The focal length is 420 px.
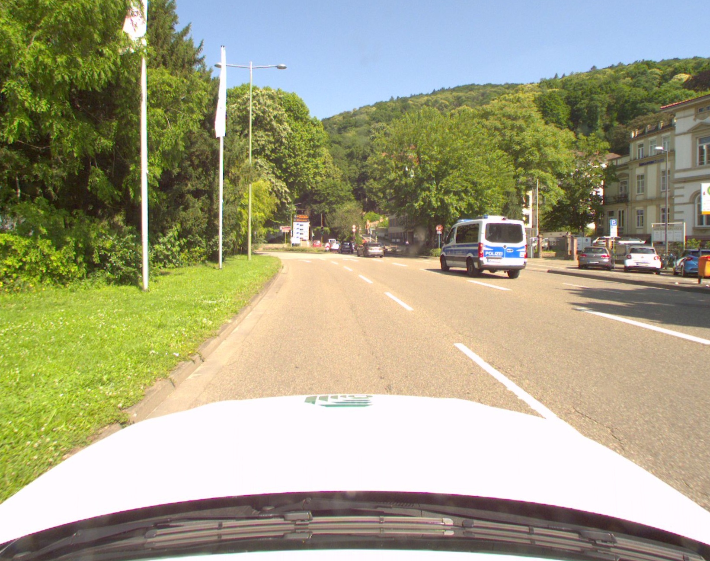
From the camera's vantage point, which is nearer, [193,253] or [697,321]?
[697,321]

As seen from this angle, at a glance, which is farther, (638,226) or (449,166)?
(638,226)

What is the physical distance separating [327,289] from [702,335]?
8.62 m

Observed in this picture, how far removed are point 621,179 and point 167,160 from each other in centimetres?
5986

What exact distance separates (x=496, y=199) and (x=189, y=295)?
1447 inches

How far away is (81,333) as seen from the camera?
5.88 metres

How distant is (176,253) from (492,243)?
1332 cm

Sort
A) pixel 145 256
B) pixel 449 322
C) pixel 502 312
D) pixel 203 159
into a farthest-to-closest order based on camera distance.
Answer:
pixel 203 159 → pixel 145 256 → pixel 502 312 → pixel 449 322

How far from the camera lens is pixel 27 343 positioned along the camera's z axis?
5.30 m

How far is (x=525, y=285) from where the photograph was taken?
1417 centimetres

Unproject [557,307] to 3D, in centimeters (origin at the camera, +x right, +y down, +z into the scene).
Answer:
(420, 53, 914)

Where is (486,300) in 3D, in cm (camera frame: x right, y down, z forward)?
(314, 43, 1041)

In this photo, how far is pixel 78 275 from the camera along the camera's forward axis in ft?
34.1

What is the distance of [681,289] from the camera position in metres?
15.3

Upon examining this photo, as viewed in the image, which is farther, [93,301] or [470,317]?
[93,301]

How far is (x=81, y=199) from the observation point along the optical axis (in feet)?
43.3

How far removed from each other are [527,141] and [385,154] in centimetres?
1955

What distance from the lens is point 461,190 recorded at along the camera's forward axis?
41436 mm

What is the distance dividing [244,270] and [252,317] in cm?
950

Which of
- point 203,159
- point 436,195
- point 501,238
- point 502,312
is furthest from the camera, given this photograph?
point 436,195

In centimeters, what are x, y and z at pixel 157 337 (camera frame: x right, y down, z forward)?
(-272, 76, 572)

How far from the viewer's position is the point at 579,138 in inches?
2269

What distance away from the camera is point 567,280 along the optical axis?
17084 millimetres
